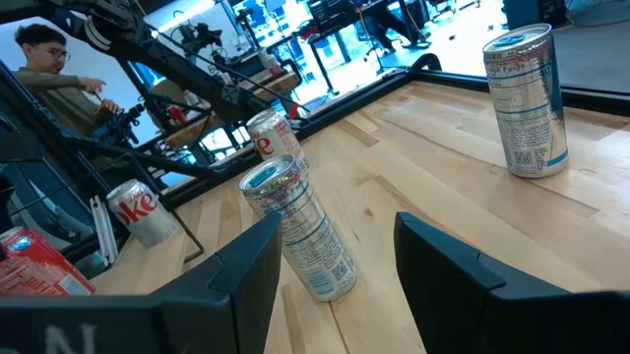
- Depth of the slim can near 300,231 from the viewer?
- 0.260 metres
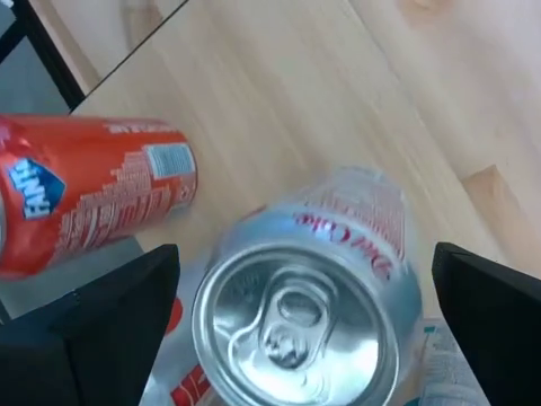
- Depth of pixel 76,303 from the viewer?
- 0.070 metres
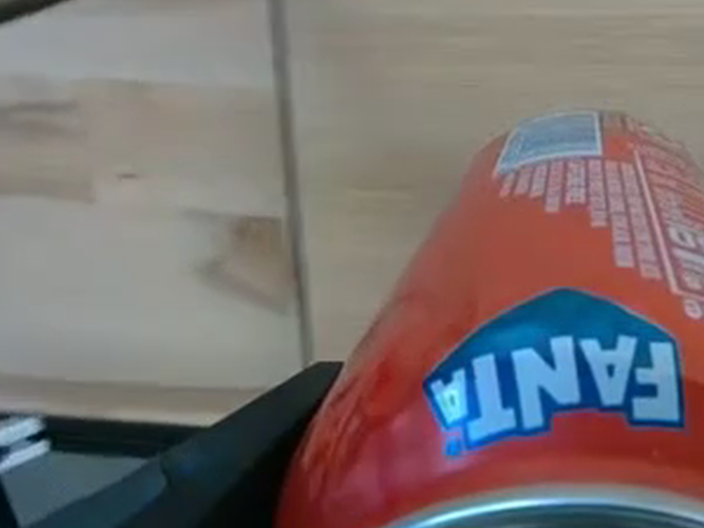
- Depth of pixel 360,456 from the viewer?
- 0.065 metres
